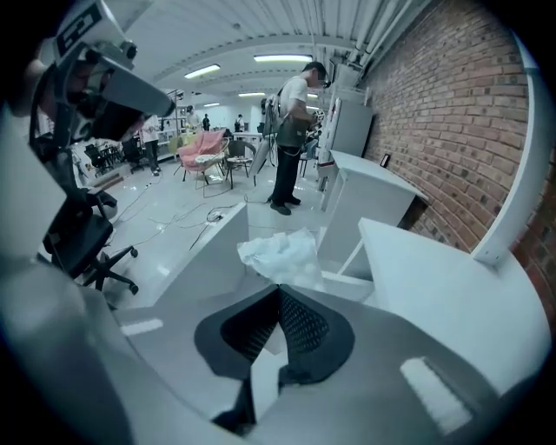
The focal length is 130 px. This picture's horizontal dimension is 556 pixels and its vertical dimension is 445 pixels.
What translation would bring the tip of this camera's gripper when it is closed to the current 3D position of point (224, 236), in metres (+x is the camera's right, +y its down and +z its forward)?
(-0.077, -0.027, 0.083)

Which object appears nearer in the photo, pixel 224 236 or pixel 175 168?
pixel 224 236

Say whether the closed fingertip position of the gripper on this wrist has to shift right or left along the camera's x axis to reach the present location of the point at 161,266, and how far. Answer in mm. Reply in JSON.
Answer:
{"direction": "left", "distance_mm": 917}

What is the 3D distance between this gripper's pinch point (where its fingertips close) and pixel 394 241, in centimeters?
18.1

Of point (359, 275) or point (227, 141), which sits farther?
point (227, 141)

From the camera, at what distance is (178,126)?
3015 mm

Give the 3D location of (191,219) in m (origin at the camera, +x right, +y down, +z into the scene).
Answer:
(-0.946, 0.000, 1.251)

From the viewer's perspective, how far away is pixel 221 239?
18.2 cm

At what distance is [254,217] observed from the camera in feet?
4.532

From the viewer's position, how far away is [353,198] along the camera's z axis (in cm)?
70.6

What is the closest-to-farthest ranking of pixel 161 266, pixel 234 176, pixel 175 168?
pixel 161 266
pixel 234 176
pixel 175 168

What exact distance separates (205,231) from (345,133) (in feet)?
7.328

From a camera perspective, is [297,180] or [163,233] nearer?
[163,233]

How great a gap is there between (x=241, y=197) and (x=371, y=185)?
148.4 cm

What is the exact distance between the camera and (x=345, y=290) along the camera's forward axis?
0.773 feet

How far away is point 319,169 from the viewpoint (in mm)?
1427

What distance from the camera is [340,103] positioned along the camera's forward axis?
4.630ft

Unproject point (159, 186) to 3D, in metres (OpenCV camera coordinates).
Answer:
(-2.127, -0.585, 1.796)

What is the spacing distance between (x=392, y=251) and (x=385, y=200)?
0.711 metres

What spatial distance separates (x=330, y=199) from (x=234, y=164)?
1.448 m

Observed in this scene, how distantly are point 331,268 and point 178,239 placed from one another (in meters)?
1.346

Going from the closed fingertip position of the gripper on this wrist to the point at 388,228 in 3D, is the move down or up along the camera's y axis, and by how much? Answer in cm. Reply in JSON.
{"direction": "up", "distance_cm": 3.9}

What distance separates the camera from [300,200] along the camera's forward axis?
5.589ft

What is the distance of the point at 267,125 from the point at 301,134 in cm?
31.1

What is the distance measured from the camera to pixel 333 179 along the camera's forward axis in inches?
56.16

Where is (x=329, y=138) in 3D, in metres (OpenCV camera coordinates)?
(0.765, -1.241, 1.754)

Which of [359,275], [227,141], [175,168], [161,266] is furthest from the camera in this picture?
[175,168]
